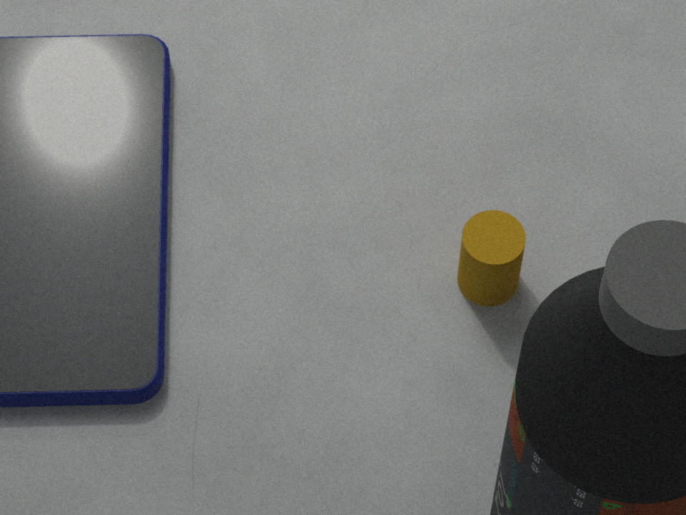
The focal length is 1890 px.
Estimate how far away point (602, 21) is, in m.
0.680
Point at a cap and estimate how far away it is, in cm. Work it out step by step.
Location: (491, 257)
Opposite edges: (460, 253), (521, 263)
Size in pixels = √((521 - 460)² + (263 - 253)²) = 62 px
Real size ≈ 2.0 cm
Distance from the camera = focal length · real size / size in pixels = 1890 · 2.0 / 62 = 61.0 cm
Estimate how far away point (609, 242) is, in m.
0.633
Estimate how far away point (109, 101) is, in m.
0.651
